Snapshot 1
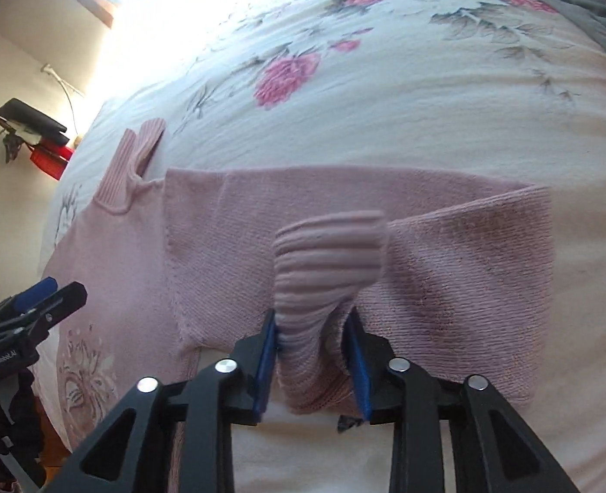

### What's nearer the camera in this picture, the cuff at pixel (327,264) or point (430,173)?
the cuff at pixel (327,264)

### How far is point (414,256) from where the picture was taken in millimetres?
119mm

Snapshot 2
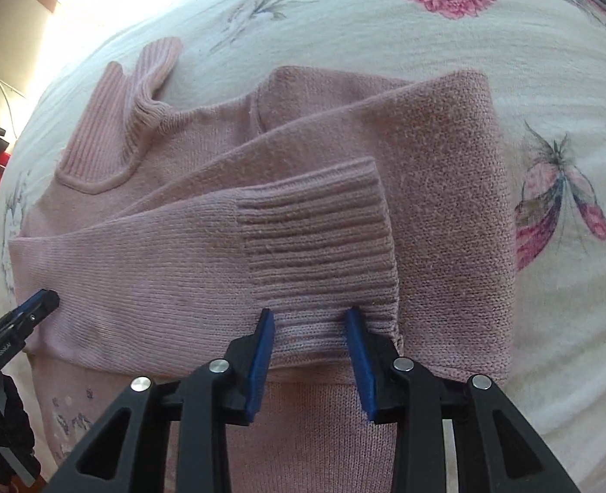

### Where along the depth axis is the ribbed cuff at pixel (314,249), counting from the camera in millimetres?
116mm

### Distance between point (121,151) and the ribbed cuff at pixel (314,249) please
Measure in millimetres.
194mm

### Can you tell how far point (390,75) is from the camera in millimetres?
120mm

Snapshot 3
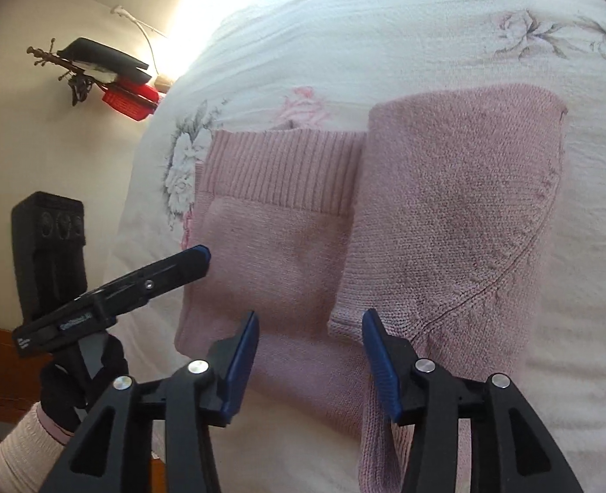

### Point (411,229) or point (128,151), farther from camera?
point (128,151)

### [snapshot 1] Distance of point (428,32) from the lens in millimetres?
149mm

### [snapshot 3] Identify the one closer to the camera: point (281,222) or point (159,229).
point (281,222)

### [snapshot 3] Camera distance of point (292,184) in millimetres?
239mm

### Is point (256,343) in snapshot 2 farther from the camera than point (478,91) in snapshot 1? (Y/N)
N

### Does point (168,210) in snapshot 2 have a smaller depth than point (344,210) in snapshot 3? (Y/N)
Y

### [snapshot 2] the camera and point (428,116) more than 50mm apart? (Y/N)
Y

